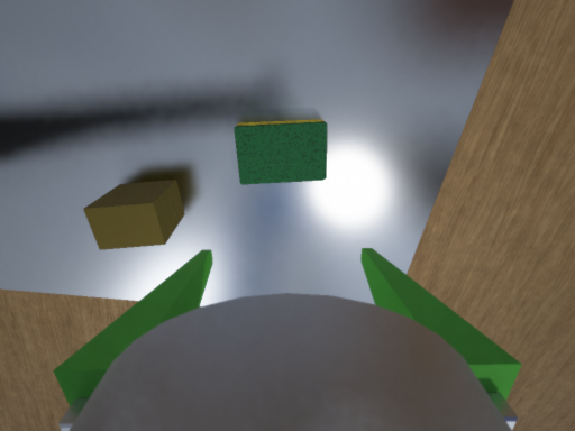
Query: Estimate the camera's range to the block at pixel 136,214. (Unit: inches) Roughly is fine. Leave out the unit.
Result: 13
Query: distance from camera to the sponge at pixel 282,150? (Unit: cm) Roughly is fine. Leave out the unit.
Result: 35
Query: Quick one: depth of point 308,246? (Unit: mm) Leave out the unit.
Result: 444
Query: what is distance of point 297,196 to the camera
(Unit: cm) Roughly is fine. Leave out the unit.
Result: 41
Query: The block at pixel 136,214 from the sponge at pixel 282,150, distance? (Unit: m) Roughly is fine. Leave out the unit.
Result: 0.18
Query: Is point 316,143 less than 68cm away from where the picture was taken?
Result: Yes
